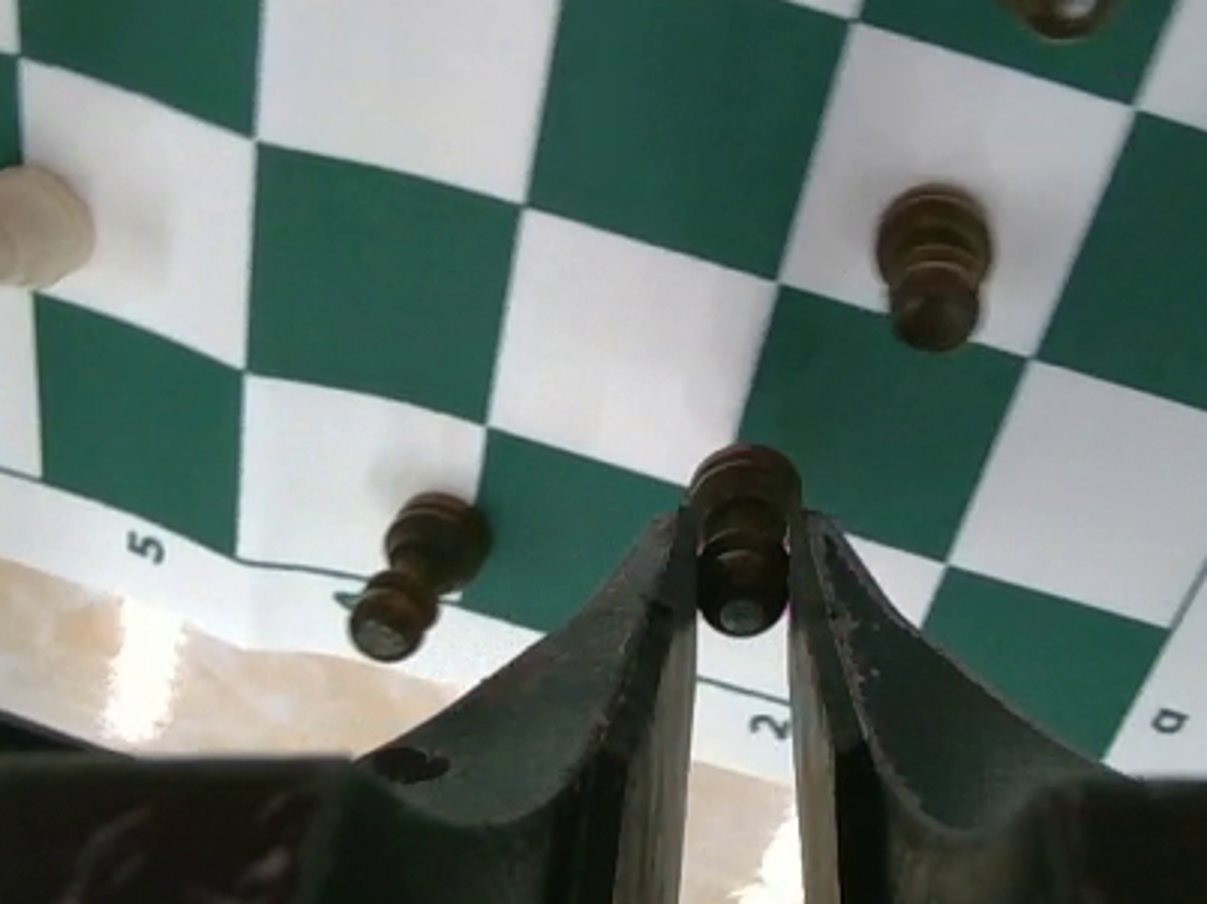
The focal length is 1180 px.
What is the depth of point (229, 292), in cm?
17.4
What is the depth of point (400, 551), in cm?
18.1
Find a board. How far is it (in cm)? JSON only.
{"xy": [490, 22], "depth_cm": 15.2}
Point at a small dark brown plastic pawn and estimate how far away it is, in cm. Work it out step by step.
Pixel: (436, 545)
Opposite edges: (369, 657), (463, 500)
Span in the image = sqrt((463 - 369)**2 + (657 - 500)**2) = 183 px
True span ~ 2.8 cm
Distance from the camera = focal length * true span / span in the image = 1180 * 2.8 / 183 = 18.1 cm
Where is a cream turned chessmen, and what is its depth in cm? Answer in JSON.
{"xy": [25, 229], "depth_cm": 16.4}
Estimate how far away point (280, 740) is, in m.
0.22
